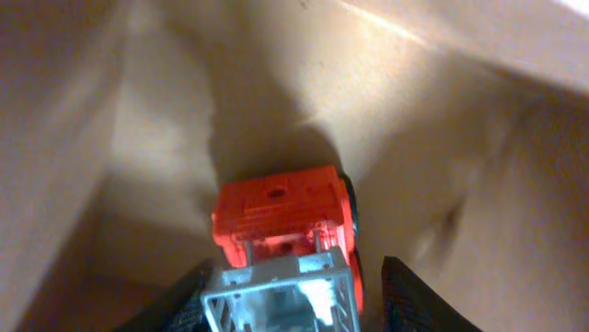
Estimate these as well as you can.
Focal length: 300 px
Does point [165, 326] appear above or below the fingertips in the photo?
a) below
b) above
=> a)
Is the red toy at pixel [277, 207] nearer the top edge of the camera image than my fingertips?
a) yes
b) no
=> a)
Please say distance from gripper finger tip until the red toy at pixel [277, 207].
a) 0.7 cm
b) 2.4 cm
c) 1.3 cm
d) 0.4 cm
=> b)
